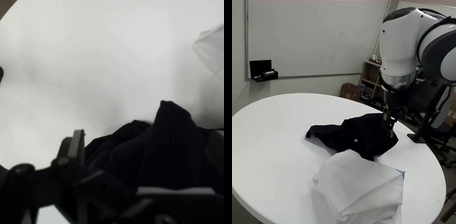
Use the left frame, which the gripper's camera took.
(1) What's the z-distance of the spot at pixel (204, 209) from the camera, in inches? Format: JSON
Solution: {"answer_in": 3.5}
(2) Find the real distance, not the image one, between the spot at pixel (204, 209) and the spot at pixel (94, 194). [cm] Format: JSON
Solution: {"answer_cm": 4.2}
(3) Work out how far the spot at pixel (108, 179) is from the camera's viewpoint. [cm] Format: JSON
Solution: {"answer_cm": 9.6}
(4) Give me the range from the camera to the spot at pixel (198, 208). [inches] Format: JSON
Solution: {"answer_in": 3.6}
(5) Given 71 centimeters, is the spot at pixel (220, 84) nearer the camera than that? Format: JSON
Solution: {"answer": true}
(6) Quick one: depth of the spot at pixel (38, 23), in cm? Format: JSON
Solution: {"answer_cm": 38.9}
